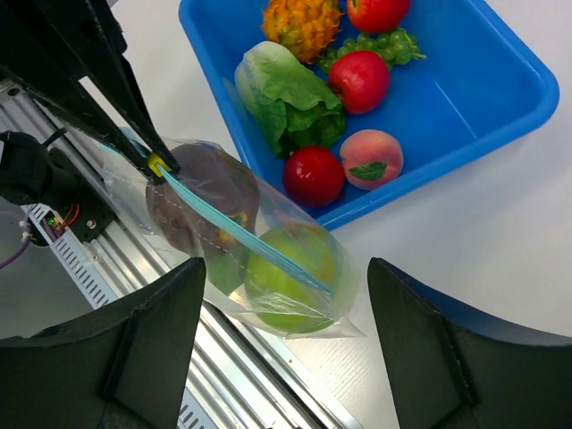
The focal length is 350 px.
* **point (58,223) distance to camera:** 58.6cm
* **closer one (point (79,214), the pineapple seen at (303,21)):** The pineapple seen at (303,21)
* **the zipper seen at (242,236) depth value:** 16.9cm
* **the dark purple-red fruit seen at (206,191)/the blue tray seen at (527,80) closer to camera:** The dark purple-red fruit
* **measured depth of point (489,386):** 5.9cm
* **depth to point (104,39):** 15.8cm
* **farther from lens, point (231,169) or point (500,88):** Point (500,88)
